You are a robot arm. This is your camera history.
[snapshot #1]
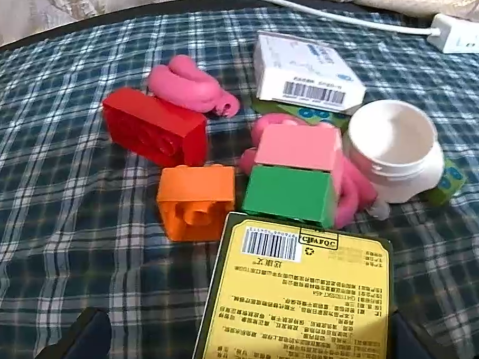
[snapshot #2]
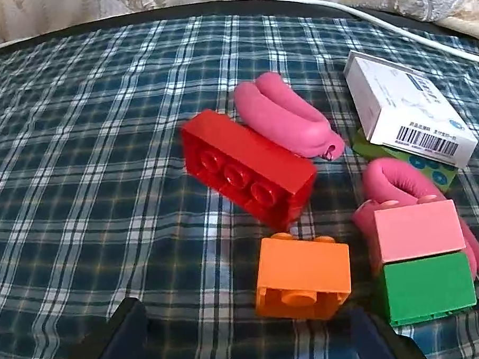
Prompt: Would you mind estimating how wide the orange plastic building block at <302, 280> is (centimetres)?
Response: 3.1 cm.

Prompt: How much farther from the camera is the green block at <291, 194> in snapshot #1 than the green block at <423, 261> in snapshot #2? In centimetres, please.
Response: 2.3 cm.

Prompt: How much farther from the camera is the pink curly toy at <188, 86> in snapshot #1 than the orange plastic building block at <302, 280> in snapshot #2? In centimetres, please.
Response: 5.6 cm.

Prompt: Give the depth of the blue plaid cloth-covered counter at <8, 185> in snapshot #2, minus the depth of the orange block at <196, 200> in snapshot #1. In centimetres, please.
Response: 4.0 cm.

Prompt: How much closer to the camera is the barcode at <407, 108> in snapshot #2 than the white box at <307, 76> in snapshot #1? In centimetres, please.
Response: 2.7 cm.

